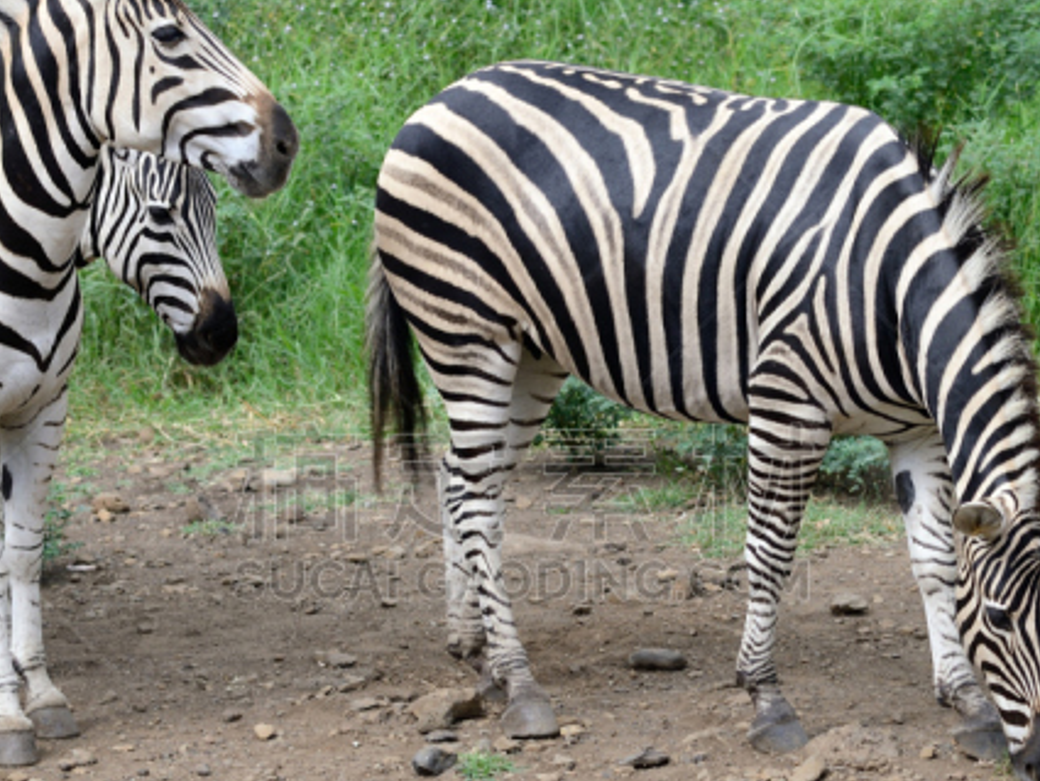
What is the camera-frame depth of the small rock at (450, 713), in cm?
1250.0
